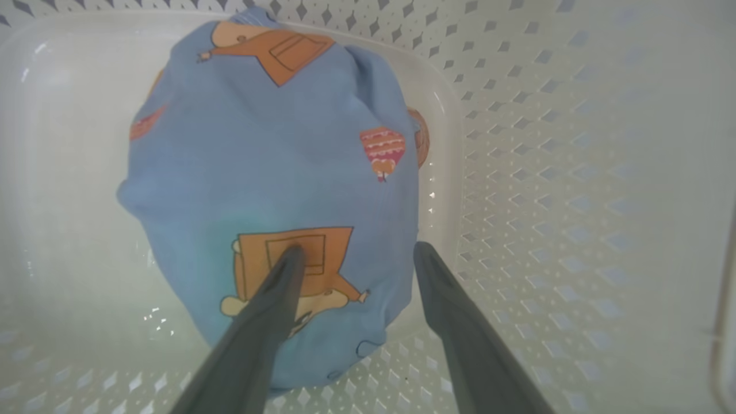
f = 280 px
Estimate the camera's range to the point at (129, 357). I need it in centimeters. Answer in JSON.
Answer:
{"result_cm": 14.8}
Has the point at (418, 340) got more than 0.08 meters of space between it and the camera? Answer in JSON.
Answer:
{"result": true}
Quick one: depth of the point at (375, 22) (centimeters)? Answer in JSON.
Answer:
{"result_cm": 13.0}
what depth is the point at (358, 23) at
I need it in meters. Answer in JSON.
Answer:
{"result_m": 0.133}
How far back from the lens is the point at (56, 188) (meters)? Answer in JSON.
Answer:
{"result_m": 0.150}
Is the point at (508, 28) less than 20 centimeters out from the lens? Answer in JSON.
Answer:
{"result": true}
